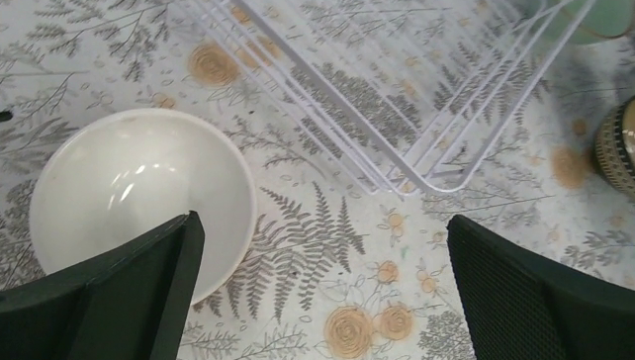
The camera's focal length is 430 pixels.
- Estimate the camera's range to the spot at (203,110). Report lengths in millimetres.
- 335 mm
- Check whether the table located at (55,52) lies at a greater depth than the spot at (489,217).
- No
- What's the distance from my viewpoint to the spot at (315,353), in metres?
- 0.318 m
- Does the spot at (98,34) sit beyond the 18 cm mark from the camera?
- Yes
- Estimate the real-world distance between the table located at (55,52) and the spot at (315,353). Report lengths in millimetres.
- 293 mm
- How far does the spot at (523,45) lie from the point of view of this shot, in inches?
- 18.1 in
